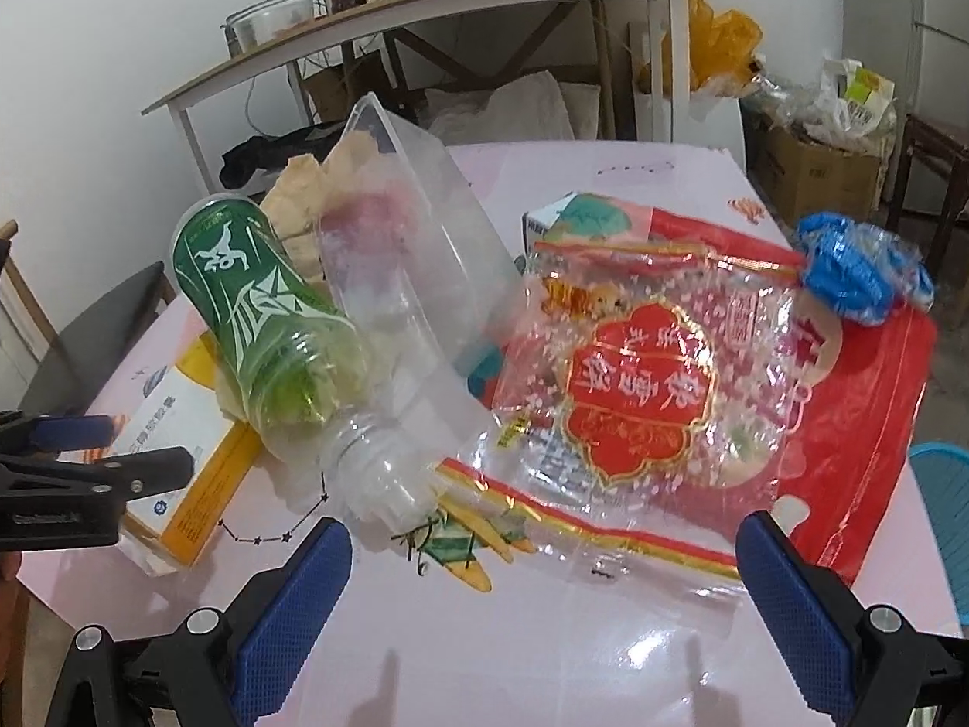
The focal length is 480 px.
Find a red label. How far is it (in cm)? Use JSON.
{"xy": [642, 380], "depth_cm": 20.0}
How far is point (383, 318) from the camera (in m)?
0.29
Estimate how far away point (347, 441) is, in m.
0.19
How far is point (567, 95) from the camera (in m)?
1.21
